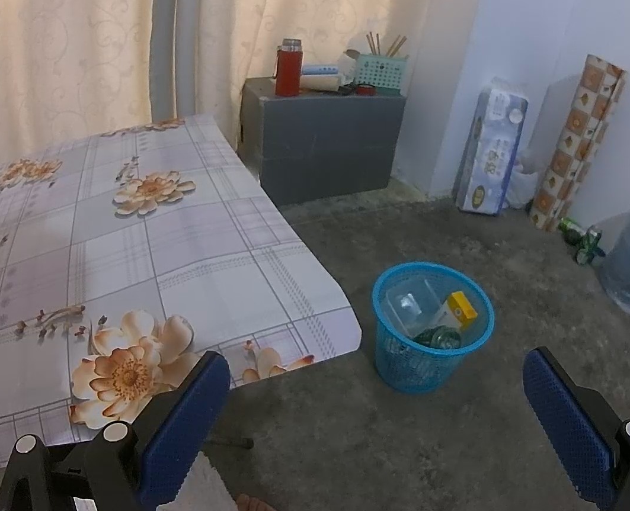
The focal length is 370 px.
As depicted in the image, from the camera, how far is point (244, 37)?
1.09m

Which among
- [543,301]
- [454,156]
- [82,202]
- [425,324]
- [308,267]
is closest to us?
[308,267]

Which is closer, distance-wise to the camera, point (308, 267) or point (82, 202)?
point (308, 267)

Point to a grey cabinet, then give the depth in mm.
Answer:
[321, 143], 1218 mm

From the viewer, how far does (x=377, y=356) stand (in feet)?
2.55

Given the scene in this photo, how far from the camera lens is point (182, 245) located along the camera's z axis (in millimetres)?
363

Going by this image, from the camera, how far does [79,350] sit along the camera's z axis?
0.26 metres

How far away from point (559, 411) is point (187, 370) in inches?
9.66

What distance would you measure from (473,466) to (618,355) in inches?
25.96

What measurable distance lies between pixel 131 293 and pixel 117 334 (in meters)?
0.05

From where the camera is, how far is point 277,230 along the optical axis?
0.40 metres

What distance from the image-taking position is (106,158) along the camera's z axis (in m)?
0.52

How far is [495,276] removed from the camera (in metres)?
1.09

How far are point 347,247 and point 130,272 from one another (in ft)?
2.84

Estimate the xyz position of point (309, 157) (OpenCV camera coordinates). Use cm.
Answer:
(-2.6, -33.9, 123.2)

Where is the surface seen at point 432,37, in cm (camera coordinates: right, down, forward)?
(42.2, -85.5, 118.3)

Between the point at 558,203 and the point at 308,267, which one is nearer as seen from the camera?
the point at 308,267

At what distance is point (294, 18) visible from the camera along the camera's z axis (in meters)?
1.16

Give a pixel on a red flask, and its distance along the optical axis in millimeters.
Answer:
(287,70), 1054 millimeters
